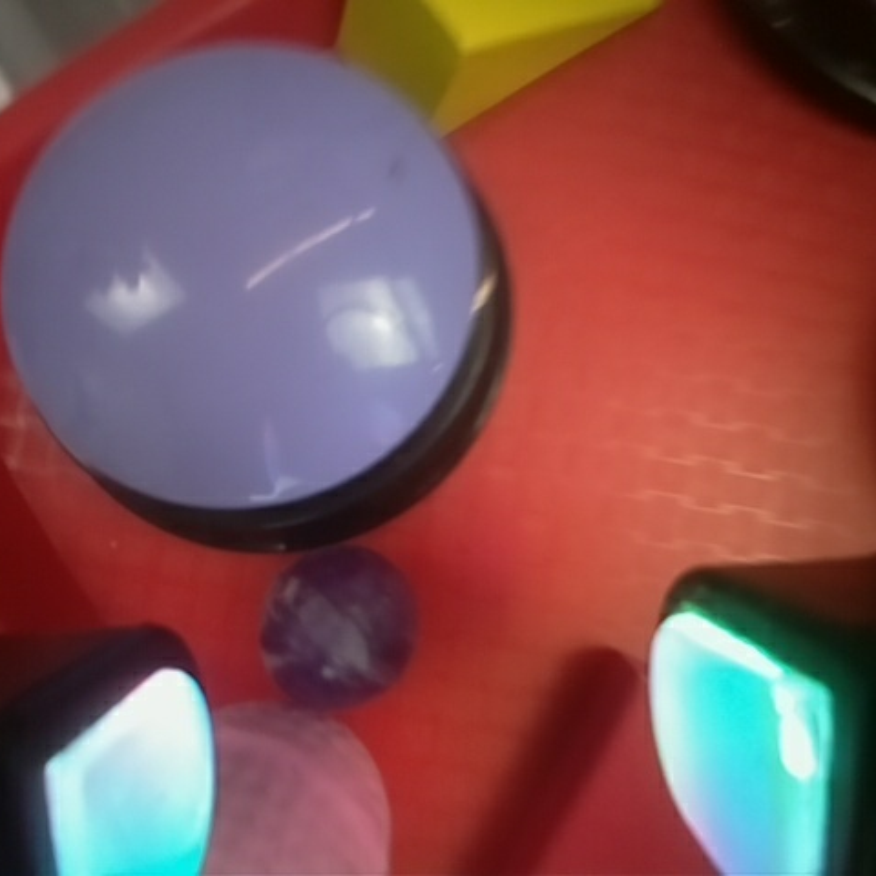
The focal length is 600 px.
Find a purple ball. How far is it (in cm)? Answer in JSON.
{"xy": [342, 626], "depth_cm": 8.7}
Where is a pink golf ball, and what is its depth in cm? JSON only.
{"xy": [296, 791], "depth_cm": 8.2}
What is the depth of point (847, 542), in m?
0.121
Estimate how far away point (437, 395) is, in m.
0.082
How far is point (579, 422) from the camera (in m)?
0.120
